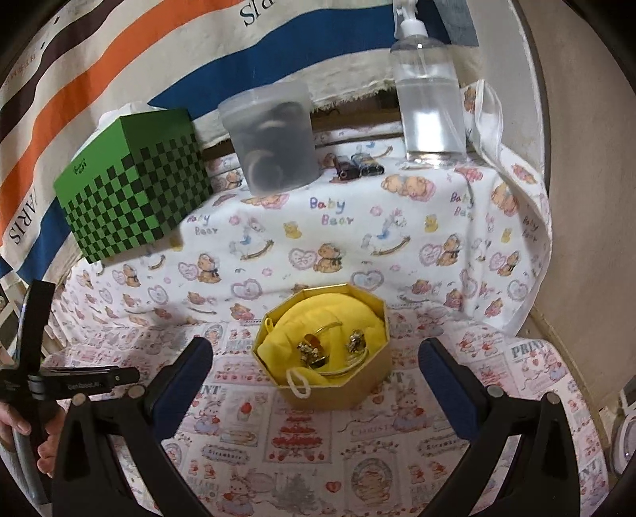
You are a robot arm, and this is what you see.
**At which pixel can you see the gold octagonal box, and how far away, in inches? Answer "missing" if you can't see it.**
x=334, y=388, 6 inches

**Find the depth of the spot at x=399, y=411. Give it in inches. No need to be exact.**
6 inches

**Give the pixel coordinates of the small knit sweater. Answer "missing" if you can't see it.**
missing

